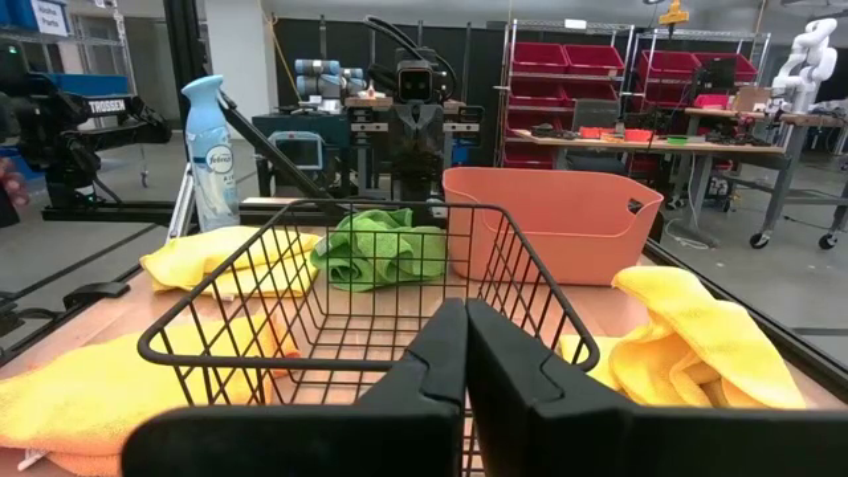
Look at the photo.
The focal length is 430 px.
[request] Would it be wrong to say the part of the basket at pixel (587,244) is in the left half of the picture?
[reply] Yes.
[request] After mirroring the image top-to-bottom, is the yellow towel at pixel (74,404) on the left or right side?
[reply] Left.
